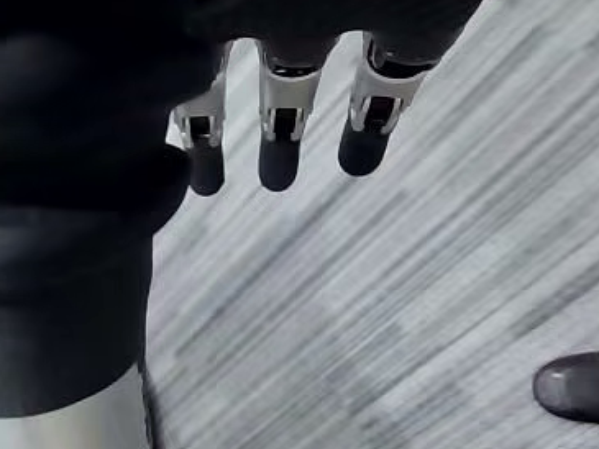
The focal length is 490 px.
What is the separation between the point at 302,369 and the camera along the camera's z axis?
0.683m

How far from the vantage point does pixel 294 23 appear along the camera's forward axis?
71 millimetres

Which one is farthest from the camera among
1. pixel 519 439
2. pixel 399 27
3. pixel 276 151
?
pixel 519 439

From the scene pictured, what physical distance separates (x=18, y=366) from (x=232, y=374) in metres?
0.714

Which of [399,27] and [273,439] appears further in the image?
[273,439]

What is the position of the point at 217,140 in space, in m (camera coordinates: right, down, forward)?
(-0.027, -0.028, 0.166)

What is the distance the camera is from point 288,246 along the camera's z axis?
752mm

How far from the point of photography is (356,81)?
161 mm

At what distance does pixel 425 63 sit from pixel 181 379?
74.2 cm

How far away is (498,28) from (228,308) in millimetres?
519

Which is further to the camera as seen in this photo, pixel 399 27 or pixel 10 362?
pixel 399 27

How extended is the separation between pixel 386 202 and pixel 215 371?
354mm

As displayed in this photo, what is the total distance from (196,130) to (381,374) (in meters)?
0.544

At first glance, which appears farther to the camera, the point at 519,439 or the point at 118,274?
the point at 519,439

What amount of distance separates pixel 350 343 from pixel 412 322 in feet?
0.273

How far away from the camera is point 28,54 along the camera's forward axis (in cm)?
4.2

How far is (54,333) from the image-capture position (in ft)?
0.178

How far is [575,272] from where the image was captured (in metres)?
0.589

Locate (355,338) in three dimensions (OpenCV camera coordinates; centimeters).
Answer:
(7.2, 15.1, 66.4)

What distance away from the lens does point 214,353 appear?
760 millimetres

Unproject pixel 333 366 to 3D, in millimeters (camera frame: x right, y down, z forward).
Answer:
(46, 190, 665)

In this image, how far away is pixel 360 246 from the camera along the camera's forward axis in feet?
2.307

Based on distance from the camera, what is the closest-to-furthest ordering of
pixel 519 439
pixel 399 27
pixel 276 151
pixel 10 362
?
pixel 10 362, pixel 399 27, pixel 276 151, pixel 519 439
